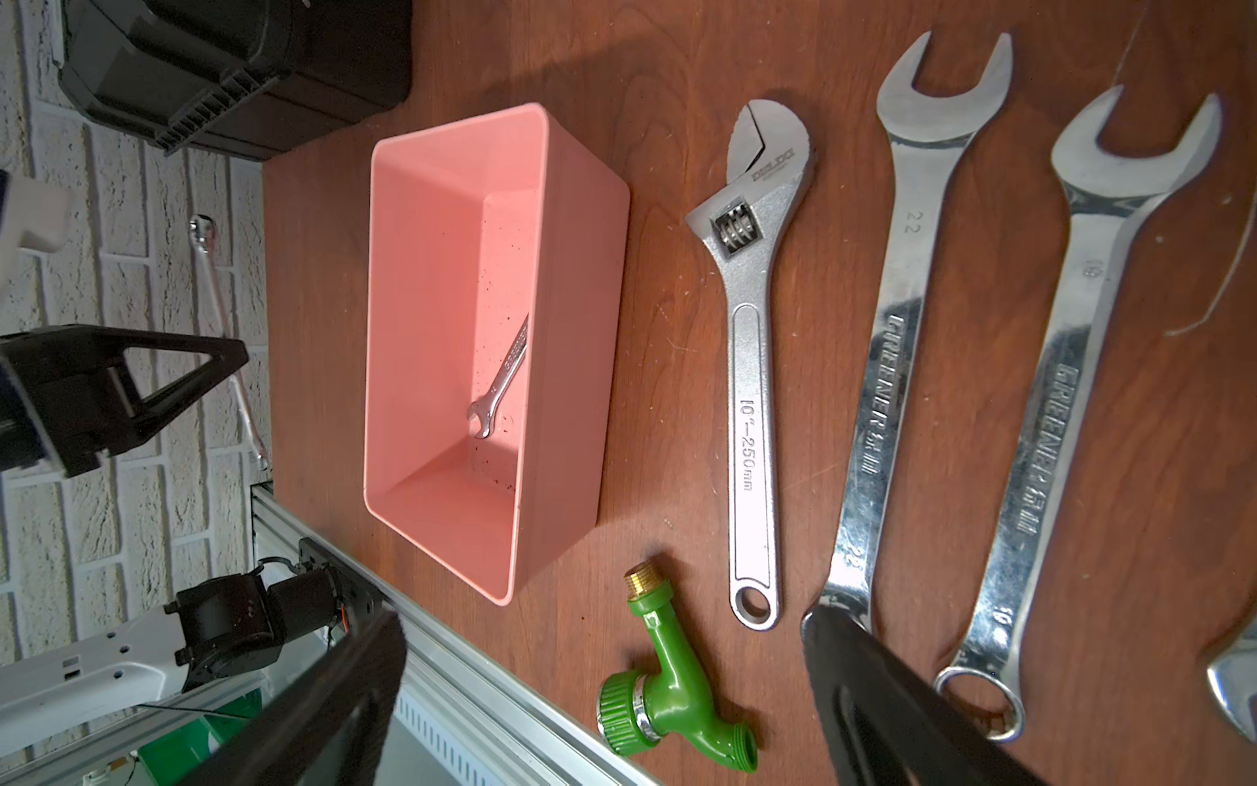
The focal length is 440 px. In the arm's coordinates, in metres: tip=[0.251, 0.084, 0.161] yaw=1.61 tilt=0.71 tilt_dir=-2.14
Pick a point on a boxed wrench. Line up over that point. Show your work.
Boxed wrench: at (499, 380)
Going straight down, the gripper lands at: (789, 478)
Offset right in the picture ~ -0.213 m
Offset up in the picture ~ 0.036 m
Picture right, in the arm's axes = (cos(yaw), sin(yaw)) = (cos(1.61), sin(1.61)) = (-0.039, 0.999)
Picture up, in the arm's axes = (-sin(yaw), cos(yaw)) = (-0.999, -0.039)
Move = offset right * picture right + offset up * picture up = -0.213 * (-0.039, 0.999) + 0.036 * (-0.999, -0.039) = (-0.028, -0.214) m
Goal = tip + move = (0.251, 0.084) + (-0.028, -0.214) = (0.223, -0.130) m
Length of the move = sqrt((-0.028)**2 + (-0.214)**2) = 0.216 m
Lined up already (within 0.02 m)? 0.216 >= 0.02, so no
